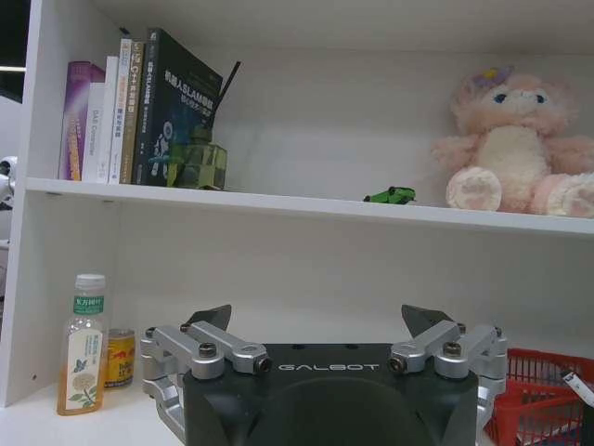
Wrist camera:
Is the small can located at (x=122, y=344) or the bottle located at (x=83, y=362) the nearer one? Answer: the bottle
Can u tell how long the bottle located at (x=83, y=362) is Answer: about 20.7 centimetres
